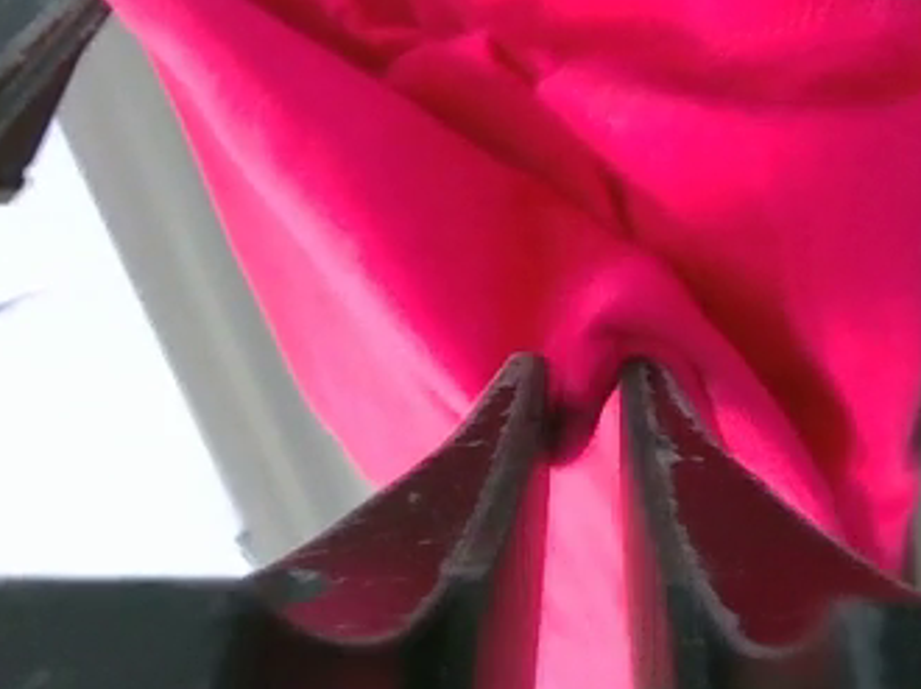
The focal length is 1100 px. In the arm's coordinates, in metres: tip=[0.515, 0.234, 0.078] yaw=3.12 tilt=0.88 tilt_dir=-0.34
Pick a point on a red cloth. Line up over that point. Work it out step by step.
Red cloth: at (687, 154)
Where the gripper would land: (766, 261)
Gap right in the picture: about -0.017 m
Gap up in the picture: about 0.011 m
Picture right, in the arm's axes = (cos(yaw), sin(yaw)) = (cos(3.12), sin(3.12)) = (-1.000, 0.022)
Picture up, in the arm's axes = (-sin(yaw), cos(yaw)) = (-0.022, -1.000)
Move = gap right * picture right + gap up * picture up = -0.017 * (-1.000, 0.022) + 0.011 * (-0.022, -1.000) = (0.017, -0.011) m
New position = tip + move = (0.515, 0.234) + (0.017, -0.011) = (0.532, 0.223) m
Length of the move = sqrt(0.017^2 + (-0.011)^2) = 0.02025 m
Lined up to begin with (within 0.02 m)? 0.02025 >= 0.02, so no
